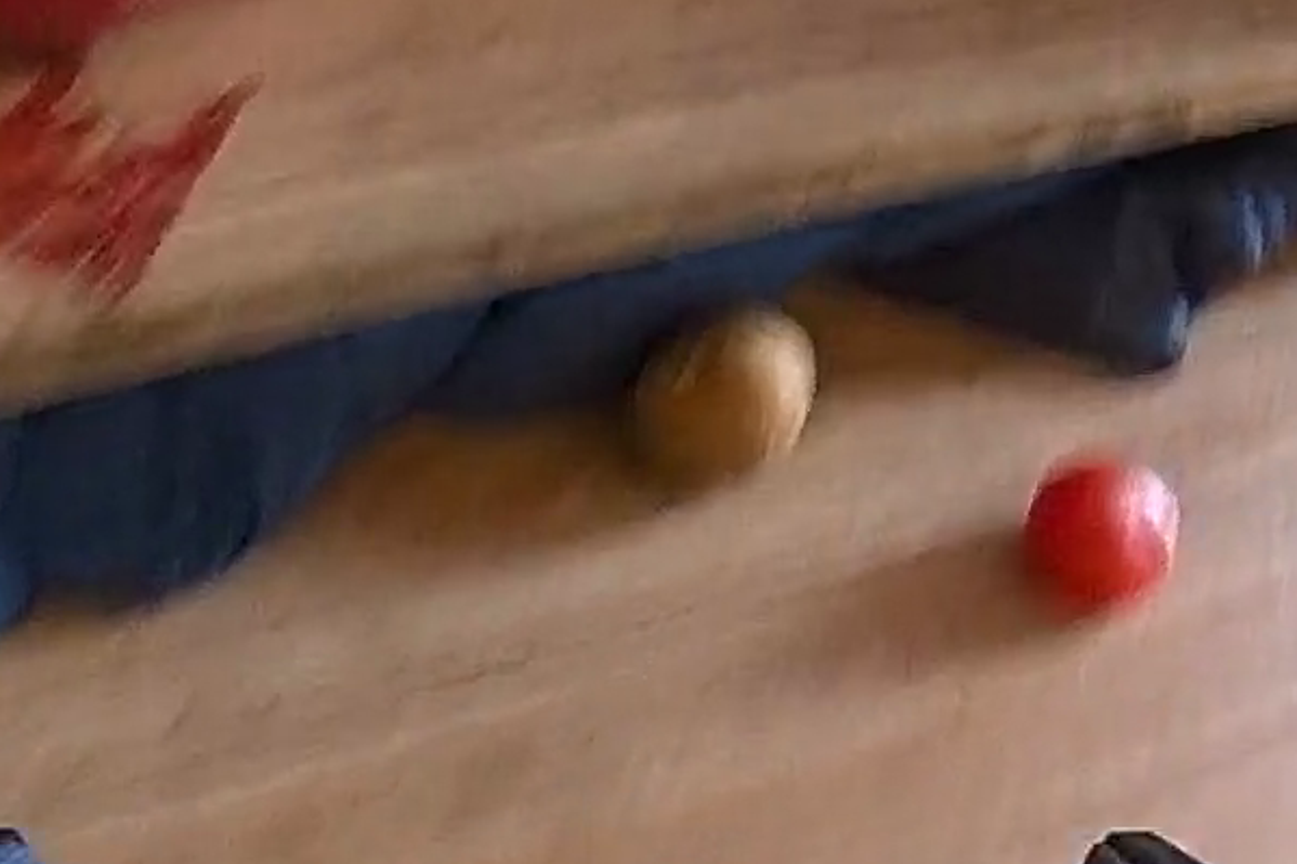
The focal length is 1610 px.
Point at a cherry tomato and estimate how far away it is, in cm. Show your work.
Pixel: (1107, 525)
Opposite edges: (1084, 614), (1114, 463)
Apparent span = √((1114 − 1084)² + (614 − 463)²) = 154 px
Real span ≈ 2.5 cm
Depth = focal length × real span ÷ apparent span = 1610 × 2.5 ÷ 154 = 26.1 cm
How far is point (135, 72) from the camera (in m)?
0.215
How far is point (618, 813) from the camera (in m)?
0.227
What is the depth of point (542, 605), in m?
0.247
